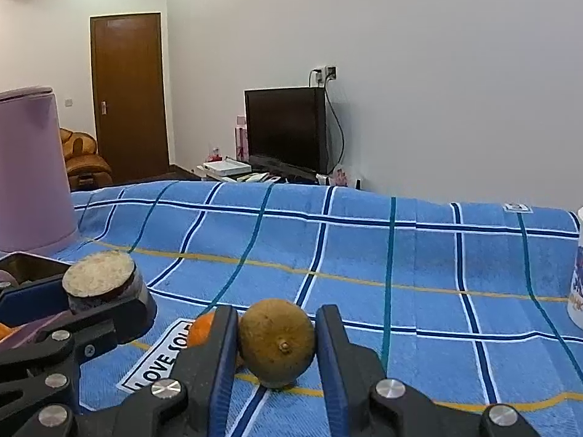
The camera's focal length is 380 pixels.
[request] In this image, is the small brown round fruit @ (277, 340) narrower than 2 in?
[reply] Yes
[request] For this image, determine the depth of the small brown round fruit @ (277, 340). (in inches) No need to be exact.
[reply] 4
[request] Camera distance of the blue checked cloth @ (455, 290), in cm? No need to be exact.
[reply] 33
